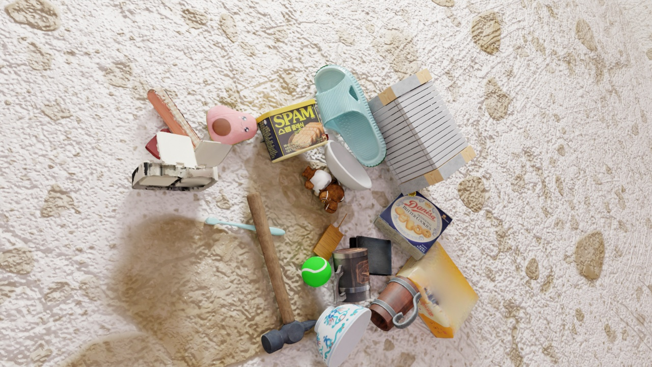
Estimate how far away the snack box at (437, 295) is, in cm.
116.5
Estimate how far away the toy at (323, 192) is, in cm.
108.1
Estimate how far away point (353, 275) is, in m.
0.987
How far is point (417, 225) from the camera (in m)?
1.147
